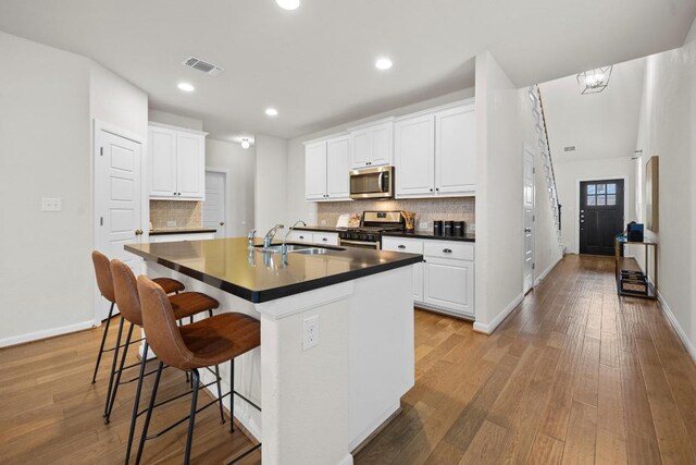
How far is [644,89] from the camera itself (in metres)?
5.80

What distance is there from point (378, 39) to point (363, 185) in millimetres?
2158

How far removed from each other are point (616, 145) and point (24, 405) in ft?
35.7

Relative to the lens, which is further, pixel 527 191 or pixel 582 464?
pixel 527 191

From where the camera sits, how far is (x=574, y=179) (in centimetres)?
891

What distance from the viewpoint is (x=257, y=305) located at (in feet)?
3.59

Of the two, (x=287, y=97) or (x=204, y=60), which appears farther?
(x=287, y=97)

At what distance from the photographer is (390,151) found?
171 inches

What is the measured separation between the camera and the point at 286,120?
5.25 m

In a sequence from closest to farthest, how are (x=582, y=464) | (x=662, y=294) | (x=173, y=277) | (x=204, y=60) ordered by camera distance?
(x=582, y=464), (x=173, y=277), (x=204, y=60), (x=662, y=294)

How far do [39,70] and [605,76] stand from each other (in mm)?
8003

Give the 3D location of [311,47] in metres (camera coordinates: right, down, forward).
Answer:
(-0.34, -1.72, 2.96)

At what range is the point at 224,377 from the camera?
6.47 feet

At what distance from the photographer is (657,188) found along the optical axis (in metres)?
3.85

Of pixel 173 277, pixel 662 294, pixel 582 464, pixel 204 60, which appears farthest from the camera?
pixel 662 294

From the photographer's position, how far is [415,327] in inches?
128

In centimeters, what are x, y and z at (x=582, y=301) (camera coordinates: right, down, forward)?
(310, 91, 420)

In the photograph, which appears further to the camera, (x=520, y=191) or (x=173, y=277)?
(x=520, y=191)

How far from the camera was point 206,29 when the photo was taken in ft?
8.80

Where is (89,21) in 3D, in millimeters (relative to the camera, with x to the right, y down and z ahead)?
(-2085, -1703, 2566)

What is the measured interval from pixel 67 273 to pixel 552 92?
8.67 metres

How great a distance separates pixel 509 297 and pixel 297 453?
3270 millimetres

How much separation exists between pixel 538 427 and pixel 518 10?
2.81 m
